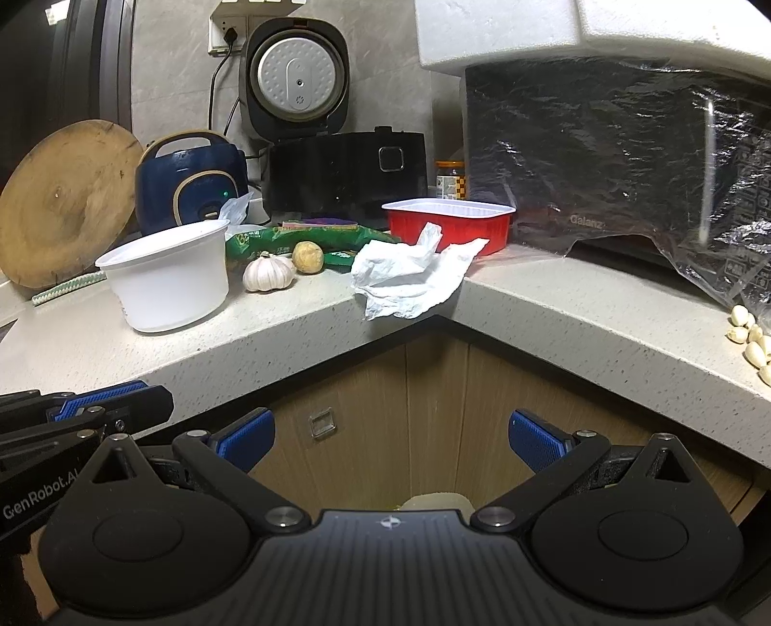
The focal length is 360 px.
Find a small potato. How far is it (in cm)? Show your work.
Position in the image: (307, 256)
Edges: (308, 241), (308, 274)
Apparent span = 274 - 241 = 33 px
Real span ≈ 3.8 cm
Depth = focal length · real span / apparent span = 360 · 3.8 / 33 = 41.5 cm
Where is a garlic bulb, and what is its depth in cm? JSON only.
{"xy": [267, 274], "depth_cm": 34.6}
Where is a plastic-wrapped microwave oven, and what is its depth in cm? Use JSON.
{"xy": [602, 159], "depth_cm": 32.2}
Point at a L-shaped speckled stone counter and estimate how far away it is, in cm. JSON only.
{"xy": [578, 307], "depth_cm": 29.0}
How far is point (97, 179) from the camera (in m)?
0.487
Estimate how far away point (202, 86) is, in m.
0.592
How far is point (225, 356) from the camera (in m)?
0.264
